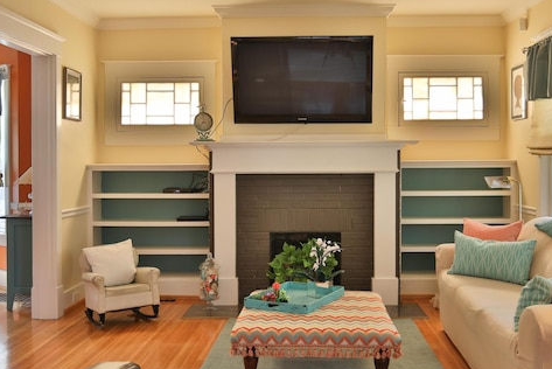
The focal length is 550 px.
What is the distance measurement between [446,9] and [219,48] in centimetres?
234

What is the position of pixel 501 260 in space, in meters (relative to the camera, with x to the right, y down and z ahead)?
(1.64, 0.56, 3.95)

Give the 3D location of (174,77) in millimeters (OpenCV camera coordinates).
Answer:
(-1059, -1118, 5803)

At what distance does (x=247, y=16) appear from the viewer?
526 centimetres

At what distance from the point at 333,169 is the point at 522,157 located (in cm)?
185

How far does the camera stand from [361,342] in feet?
10.2

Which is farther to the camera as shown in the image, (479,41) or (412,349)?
(479,41)

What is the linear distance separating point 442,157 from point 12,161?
4632 millimetres

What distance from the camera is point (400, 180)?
5.40 meters

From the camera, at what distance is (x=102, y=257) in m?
4.81

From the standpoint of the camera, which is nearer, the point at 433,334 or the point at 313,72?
the point at 433,334

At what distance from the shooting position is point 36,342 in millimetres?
4305

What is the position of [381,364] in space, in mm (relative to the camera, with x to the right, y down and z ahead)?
(602, 1031, 3145)

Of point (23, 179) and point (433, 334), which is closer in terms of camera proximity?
point (433, 334)

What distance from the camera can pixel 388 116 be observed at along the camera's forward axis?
5664 mm

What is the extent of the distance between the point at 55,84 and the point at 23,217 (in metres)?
1.23

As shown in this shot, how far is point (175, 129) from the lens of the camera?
5822mm

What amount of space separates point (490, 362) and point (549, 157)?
2.42 metres

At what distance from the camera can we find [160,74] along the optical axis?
229 inches

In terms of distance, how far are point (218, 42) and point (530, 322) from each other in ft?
14.2

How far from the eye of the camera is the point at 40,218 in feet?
16.1
